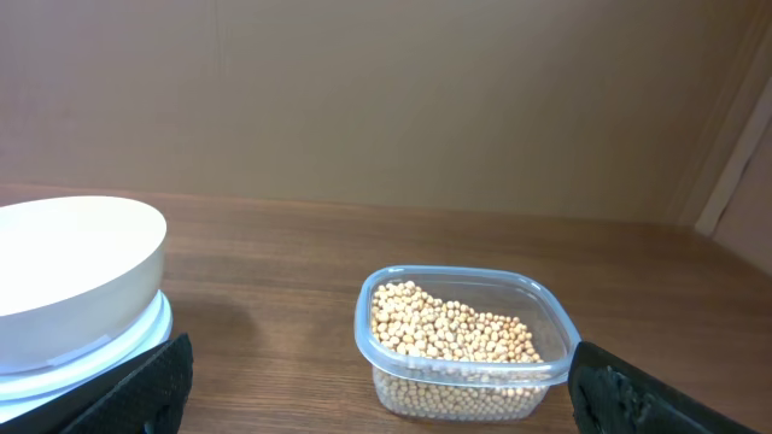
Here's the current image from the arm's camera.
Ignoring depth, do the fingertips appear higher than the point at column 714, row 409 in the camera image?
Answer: Yep.
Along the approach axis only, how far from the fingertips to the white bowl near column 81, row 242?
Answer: 0.231 meters.
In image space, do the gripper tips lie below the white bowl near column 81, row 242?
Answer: Yep.
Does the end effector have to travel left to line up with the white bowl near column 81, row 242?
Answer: Yep.
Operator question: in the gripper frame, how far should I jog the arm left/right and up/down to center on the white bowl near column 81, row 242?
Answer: Left 0.270 meters / down 0.094 meters.
